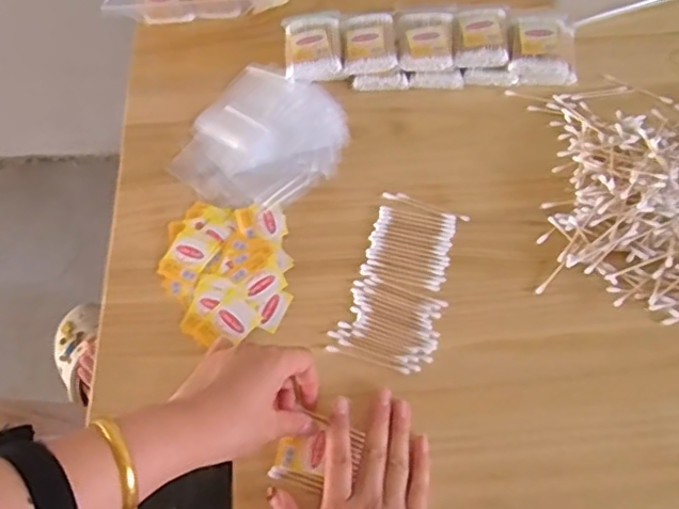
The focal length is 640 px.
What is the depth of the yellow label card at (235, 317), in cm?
55.3
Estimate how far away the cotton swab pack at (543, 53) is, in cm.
66.7
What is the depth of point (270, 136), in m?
0.628
